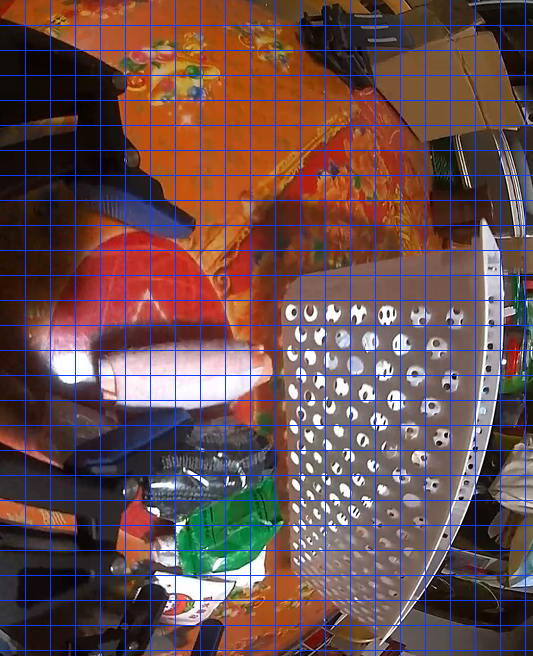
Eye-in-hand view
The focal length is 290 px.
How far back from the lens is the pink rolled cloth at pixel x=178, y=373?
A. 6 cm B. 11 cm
B.
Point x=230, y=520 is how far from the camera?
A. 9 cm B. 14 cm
B.
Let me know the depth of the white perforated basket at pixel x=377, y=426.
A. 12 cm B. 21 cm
A.
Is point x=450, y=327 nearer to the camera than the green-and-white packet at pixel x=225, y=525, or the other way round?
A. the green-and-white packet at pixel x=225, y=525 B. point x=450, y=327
B.
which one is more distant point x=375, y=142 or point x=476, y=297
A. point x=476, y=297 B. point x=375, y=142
B.
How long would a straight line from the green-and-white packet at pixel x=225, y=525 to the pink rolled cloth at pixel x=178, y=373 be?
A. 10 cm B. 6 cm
A.
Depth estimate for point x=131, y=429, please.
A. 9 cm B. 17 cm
A.
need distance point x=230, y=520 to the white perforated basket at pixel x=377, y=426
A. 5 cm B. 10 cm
B.
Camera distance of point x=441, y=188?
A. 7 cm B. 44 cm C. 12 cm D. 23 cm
B.
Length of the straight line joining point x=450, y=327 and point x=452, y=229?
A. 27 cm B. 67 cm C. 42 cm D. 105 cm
C.
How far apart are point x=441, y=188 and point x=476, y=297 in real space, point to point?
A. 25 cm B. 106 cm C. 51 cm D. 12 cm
C.
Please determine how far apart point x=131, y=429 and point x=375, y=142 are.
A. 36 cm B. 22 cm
A.
